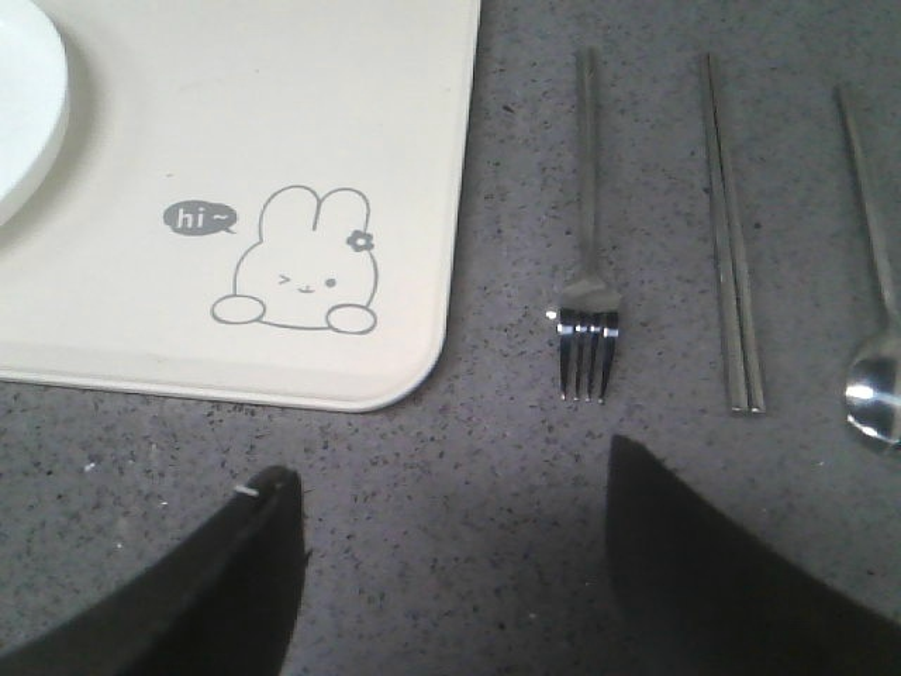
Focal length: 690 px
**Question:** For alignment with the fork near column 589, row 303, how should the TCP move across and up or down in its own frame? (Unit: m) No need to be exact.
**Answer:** Right: 0.05 m, then down: 0.02 m

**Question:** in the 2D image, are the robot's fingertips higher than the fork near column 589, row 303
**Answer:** No

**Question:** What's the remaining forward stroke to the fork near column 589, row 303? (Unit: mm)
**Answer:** Approx. 174 mm

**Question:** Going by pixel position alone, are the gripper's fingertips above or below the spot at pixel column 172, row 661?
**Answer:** Above

